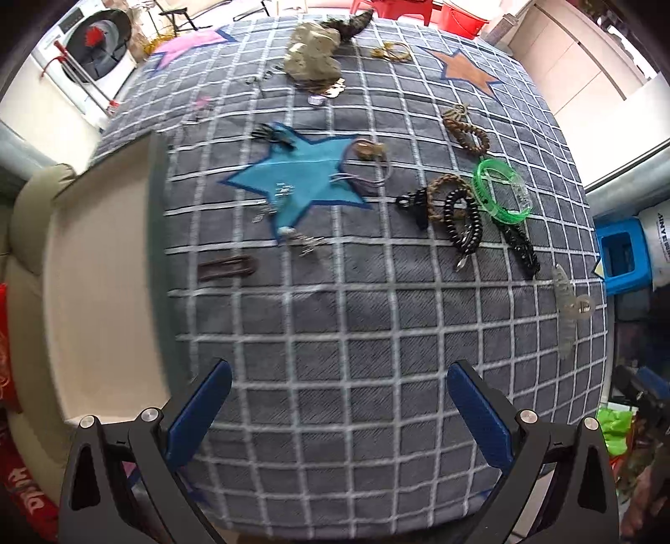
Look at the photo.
**Question:** From the camera's point of view, which is nearer: pixel (381,155) or pixel (311,437)?
**Answer:** Pixel (311,437)

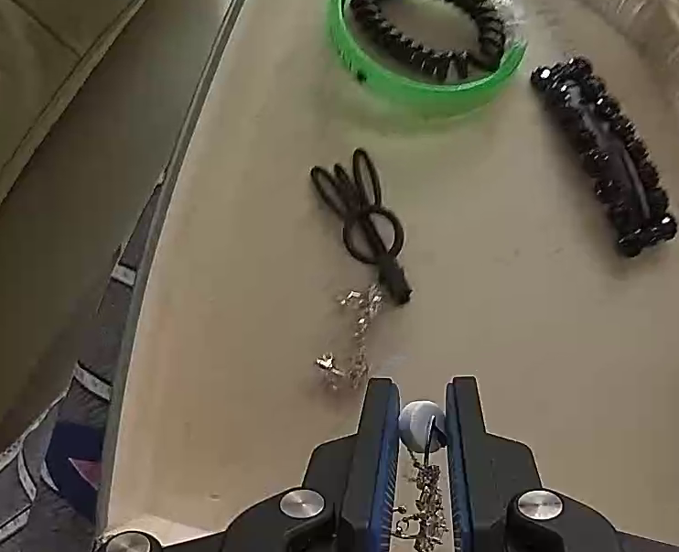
**Question:** From the camera's point of view, which is nearer: pixel (231,541) or pixel (302,279)?
**Answer:** Pixel (231,541)

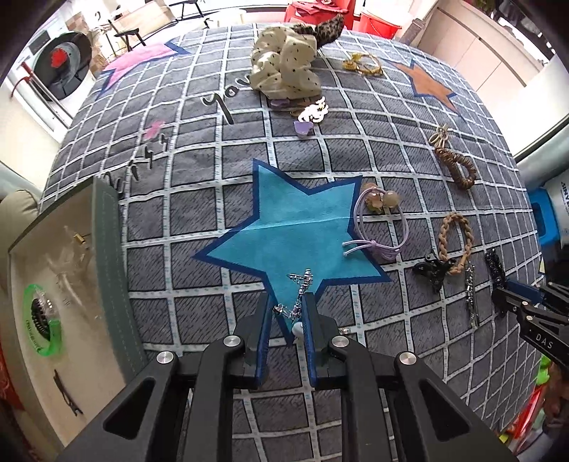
**Question:** From the camera's point of view, which is nearer: pixel (437,227) or pixel (110,206)?
**Answer:** Pixel (110,206)

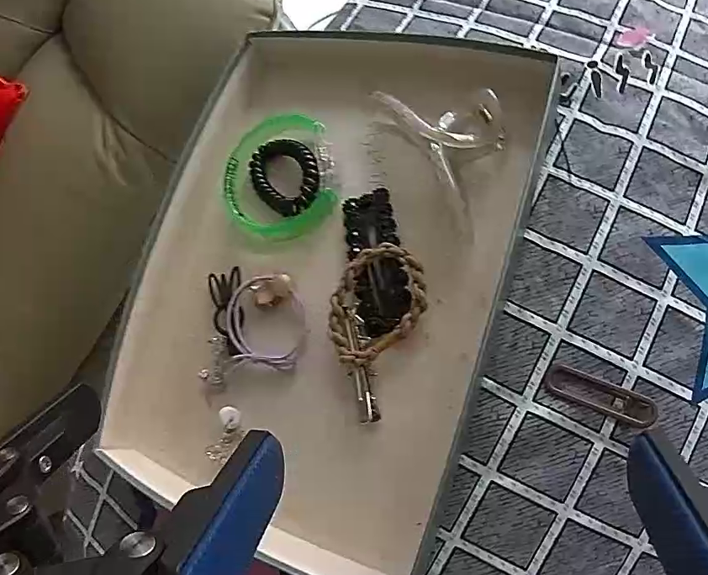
**Question:** From the camera's point of view, which is nearer: pixel (381,407) or pixel (209,379)?
**Answer:** Pixel (381,407)

